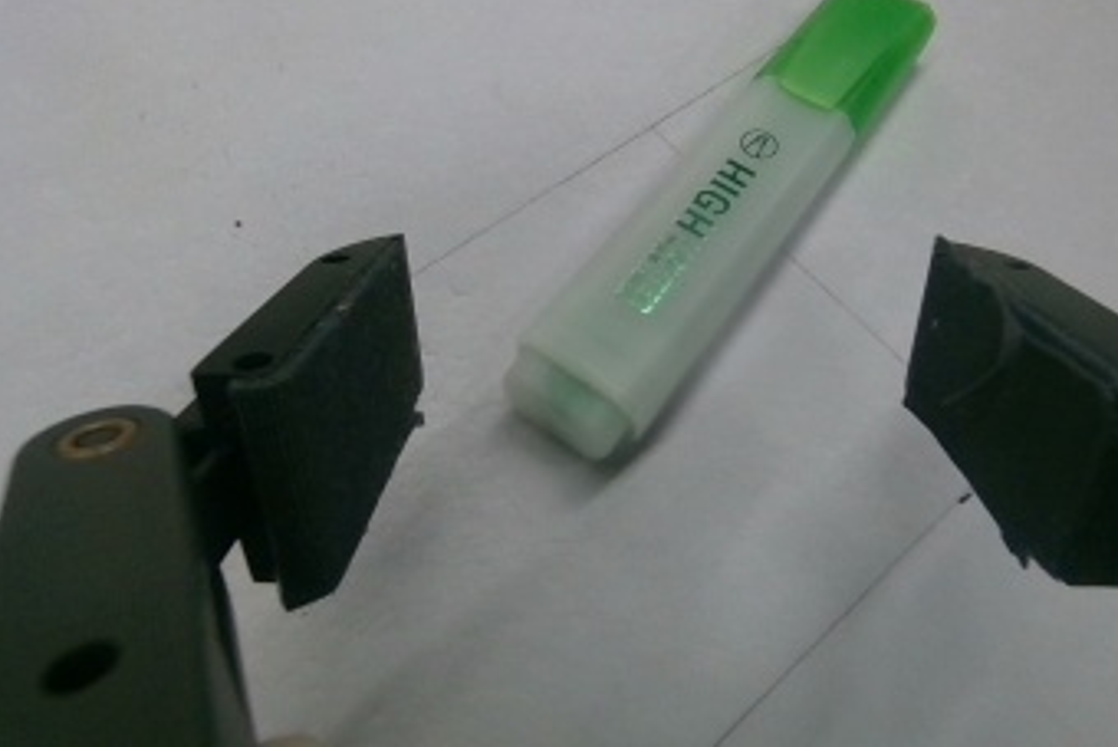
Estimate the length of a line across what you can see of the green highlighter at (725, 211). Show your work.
Physical size ≈ 2.4 cm
Endpoints: (669, 171), (779, 250)
Size in the image = √((779 − 669)² + (250 − 171)²) = 135 px
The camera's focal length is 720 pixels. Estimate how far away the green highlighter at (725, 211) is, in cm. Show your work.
Depth = focal length × physical size ÷ size in the image = 720 × 2.4 ÷ 135 = 12.8 cm
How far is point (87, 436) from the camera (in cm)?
7.0
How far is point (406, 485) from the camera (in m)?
0.117
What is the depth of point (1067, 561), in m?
0.077
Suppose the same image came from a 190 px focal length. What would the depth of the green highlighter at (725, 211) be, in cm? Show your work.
Depth = focal length × physical size ÷ size in the image = 190 × 2.4 ÷ 135 = 3.4 cm
